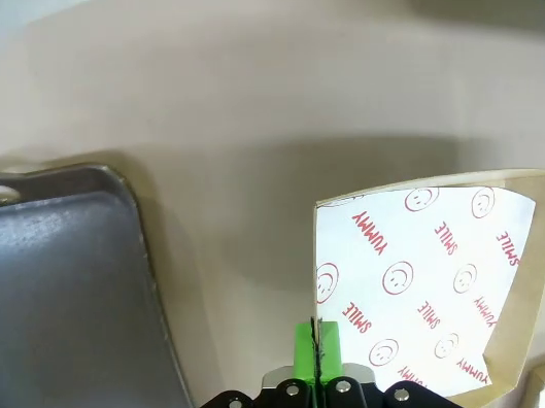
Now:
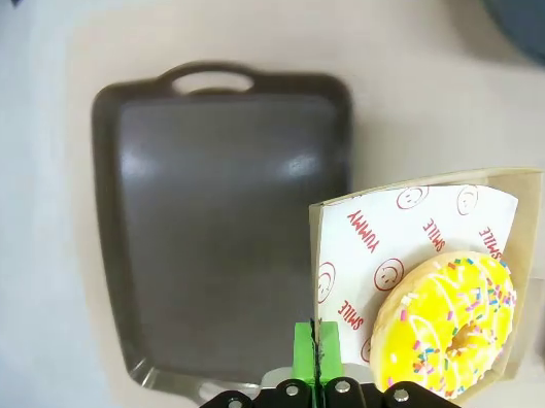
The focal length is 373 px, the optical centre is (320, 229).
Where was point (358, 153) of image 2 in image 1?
[177, 271]
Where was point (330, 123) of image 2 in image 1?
[125, 232]
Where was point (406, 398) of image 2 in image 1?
on the gripper
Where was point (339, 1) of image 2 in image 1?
[116, 25]
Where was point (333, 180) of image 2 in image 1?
[151, 315]
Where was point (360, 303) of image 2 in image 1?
moved
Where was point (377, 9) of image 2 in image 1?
[174, 23]
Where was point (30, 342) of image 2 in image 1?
out of view
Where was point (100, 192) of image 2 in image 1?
out of view
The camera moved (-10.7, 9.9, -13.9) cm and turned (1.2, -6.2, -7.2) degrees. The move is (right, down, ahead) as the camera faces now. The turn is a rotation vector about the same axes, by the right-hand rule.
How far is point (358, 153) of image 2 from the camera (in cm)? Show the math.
Same point in image 1: (177, 271)
Lens distortion: too large to triangulate
Depth: about 37.1 cm
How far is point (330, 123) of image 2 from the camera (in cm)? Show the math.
Same point in image 1: (125, 232)
Lens distortion: too large to triangulate
Depth: about 36.1 cm
